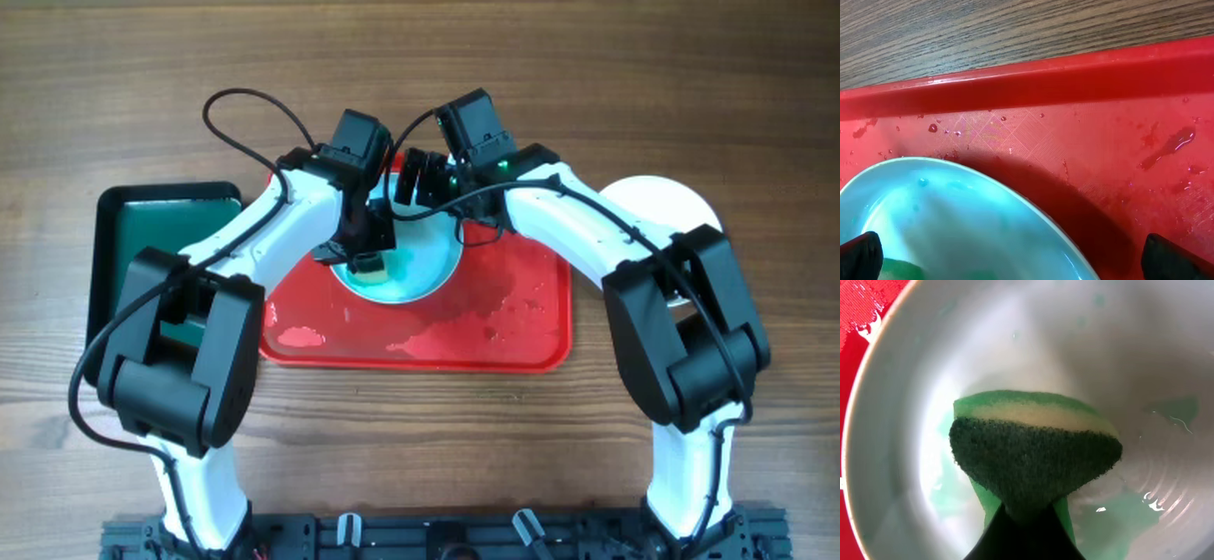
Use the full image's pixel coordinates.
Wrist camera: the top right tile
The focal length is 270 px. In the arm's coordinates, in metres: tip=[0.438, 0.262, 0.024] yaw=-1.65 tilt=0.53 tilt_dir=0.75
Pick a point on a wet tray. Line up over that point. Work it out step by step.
Wet tray: pixel (1149, 105)
Going straight down, the gripper lands at: (1032, 225)
Gap right in the picture: about 0.042 m
Gap up in the picture: about 0.049 m
Picture right, in the arm's axes = (cos(yaw), sin(yaw)) = (cos(-1.65), sin(-1.65)) = (-0.079, -0.997)
Picture up, in the arm's axes = (-sin(yaw), cos(yaw)) = (0.997, -0.079)
Move = gap right * picture right + gap up * picture up = 0.042 * (-0.079, -0.997) + 0.049 * (0.997, -0.079) = (0.046, -0.046) m
New position = tip + move = (0.438, 0.262) + (0.046, -0.046) = (0.484, 0.216) m
Length of the move = sqrt(0.046^2 + (-0.046)^2) = 0.065 m
Lined up before the move (within 0.02 m)? 0.065 >= 0.02, so no
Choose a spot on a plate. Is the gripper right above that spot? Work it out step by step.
Plate: pixel (963, 222)
Going straight down, the gripper lands at: (1032, 225)
Gap right in the picture: about -0.035 m
Gap up in the picture: about -0.005 m
Picture right, in the arm's axes = (cos(yaw), sin(yaw)) = (cos(-1.65), sin(-1.65)) = (-0.079, -0.997)
Picture up, in the arm's axes = (-sin(yaw), cos(yaw)) = (0.997, -0.079)
Move = gap right * picture right + gap up * picture up = -0.035 * (-0.079, -0.997) + (-0.005) * (0.997, -0.079) = (-0.002, 0.035) m
New position = tip + move = (0.438, 0.262) + (-0.002, 0.035) = (0.436, 0.297) m
Length of the move = sqrt((-0.002)^2 + 0.035^2) = 0.035 m
Lined up (within 0.02 m)? 0.035 >= 0.02, so no
